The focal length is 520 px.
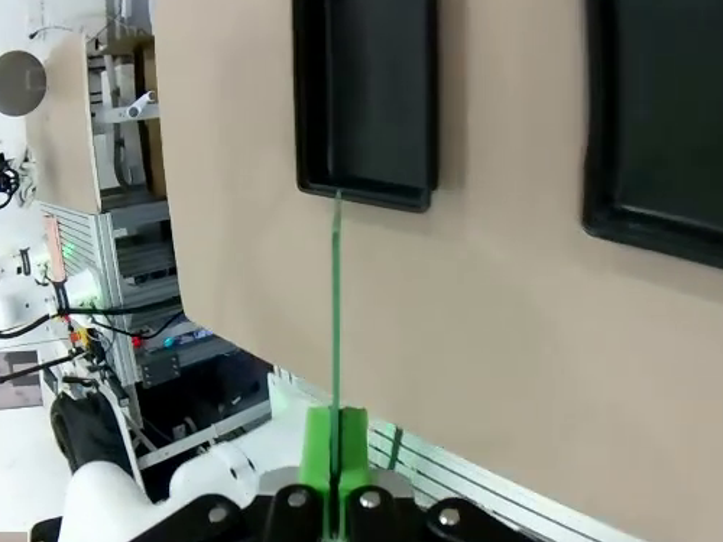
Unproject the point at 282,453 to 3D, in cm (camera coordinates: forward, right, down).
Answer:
(69.0, -10.9, 25.6)

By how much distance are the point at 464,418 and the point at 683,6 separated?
33.2 cm

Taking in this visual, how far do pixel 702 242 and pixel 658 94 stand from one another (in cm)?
8.5

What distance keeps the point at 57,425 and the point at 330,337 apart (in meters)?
1.64

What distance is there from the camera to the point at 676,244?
230 mm

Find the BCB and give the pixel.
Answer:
(334,314)

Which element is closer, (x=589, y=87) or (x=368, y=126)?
(x=589, y=87)

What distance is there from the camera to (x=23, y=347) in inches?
84.46

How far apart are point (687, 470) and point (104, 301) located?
1.66 m

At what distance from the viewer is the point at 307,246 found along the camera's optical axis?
0.49m

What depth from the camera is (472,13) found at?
12.37 inches

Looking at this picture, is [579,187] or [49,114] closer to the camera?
[579,187]

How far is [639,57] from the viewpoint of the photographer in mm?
244

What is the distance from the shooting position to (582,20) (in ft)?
0.87

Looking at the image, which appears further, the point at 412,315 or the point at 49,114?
the point at 49,114

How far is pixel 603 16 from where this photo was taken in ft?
0.77

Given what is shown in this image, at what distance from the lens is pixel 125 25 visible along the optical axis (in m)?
2.73

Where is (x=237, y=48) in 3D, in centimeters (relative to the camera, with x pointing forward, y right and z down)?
(50.6, -12.8, -23.9)
